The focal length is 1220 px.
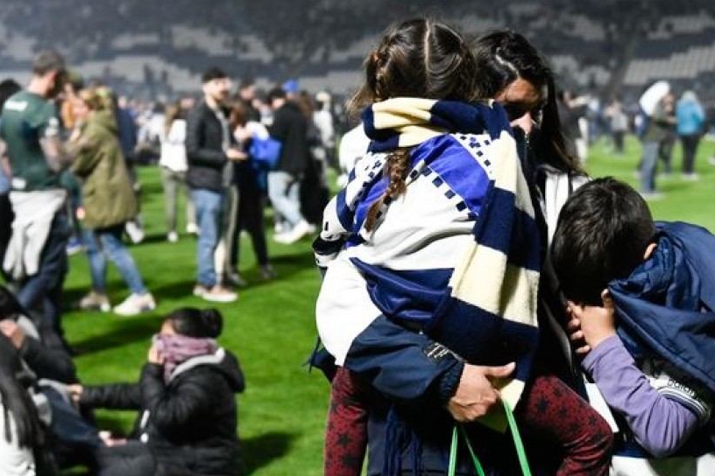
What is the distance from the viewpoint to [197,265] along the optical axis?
11273 mm

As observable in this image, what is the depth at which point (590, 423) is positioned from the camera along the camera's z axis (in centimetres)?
213

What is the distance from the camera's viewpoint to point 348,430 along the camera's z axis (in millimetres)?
2286

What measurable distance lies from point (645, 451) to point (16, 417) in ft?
10.4

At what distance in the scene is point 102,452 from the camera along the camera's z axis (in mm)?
5452

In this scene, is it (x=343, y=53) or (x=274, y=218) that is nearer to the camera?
(x=274, y=218)

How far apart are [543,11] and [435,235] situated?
49778mm

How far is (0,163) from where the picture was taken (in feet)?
38.8

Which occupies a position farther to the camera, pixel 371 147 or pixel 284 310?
pixel 284 310

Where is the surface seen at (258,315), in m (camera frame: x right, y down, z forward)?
(-0.78, 0.61, 9.63)

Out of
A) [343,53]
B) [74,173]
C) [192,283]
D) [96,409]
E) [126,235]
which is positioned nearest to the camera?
[96,409]

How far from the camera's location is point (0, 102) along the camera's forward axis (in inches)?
438

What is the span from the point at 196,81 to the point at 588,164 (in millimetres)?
28056

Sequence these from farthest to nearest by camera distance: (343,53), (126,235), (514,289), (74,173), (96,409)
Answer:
(343,53) > (126,235) > (74,173) > (96,409) > (514,289)

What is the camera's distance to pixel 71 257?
12761mm

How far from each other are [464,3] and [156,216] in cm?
3705

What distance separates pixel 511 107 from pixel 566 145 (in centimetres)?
15

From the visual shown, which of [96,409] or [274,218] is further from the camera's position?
[274,218]

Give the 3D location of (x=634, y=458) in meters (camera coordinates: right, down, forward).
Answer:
(0.53, 0.42, 2.33)

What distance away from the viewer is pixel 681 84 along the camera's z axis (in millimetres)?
42839

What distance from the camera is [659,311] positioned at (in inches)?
85.3

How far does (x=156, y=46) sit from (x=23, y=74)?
5.75 metres

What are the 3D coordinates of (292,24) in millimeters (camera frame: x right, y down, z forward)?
(-2889, -9492, 53930)
